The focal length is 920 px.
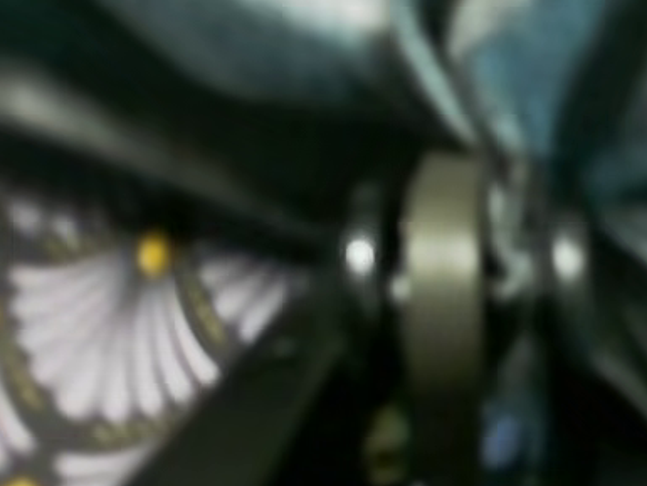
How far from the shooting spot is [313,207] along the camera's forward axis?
0.409 feet

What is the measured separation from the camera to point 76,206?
146mm

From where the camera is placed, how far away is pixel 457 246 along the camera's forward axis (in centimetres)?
9.1

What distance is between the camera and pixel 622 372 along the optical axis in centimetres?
7.7

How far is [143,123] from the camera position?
0.431ft

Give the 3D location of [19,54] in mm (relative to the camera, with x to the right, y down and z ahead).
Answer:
(-39, -25, 133)

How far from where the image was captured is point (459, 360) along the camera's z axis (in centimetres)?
9.1

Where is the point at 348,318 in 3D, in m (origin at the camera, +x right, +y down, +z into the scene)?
(0.003, 0.007, 0.088)

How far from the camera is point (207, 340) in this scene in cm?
13.8

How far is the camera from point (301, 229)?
0.420 feet

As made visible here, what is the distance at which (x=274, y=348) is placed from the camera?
87 mm

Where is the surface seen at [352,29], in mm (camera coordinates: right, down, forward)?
(4, -25, 109)
